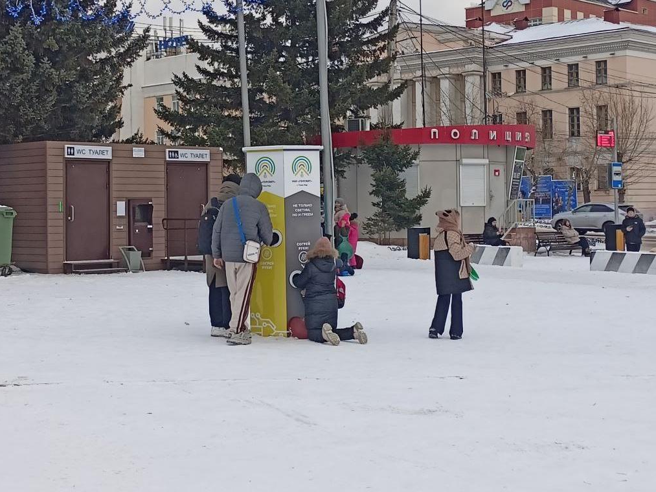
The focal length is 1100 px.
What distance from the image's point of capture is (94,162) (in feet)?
71.2

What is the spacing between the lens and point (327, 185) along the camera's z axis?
19375 mm

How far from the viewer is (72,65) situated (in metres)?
24.4

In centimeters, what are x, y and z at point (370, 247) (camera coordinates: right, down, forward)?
(118, 5, 3088)

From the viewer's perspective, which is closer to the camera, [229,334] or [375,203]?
[229,334]

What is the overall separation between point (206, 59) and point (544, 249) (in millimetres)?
13154

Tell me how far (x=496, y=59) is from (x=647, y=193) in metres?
14.6

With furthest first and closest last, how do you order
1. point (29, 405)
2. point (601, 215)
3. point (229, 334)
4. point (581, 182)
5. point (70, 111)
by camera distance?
point (581, 182)
point (601, 215)
point (70, 111)
point (229, 334)
point (29, 405)

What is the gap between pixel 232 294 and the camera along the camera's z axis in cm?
1168

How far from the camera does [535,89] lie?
7312 cm

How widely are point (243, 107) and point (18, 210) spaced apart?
7.03 m

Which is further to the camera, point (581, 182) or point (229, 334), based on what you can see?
point (581, 182)

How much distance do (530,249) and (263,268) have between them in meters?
21.9

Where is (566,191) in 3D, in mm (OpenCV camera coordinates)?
(12762, -2922, 58772)

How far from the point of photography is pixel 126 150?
72.8ft

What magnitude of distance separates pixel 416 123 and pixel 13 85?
52131 mm

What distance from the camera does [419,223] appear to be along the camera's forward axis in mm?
34606

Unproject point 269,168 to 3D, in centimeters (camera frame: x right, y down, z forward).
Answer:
(-66, -87, 1236)

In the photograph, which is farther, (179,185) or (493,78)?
(493,78)

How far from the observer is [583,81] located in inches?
2766

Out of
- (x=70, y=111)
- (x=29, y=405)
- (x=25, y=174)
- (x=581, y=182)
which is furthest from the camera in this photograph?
(x=581, y=182)

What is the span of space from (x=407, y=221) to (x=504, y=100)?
41.9m

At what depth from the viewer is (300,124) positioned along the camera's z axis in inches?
1402
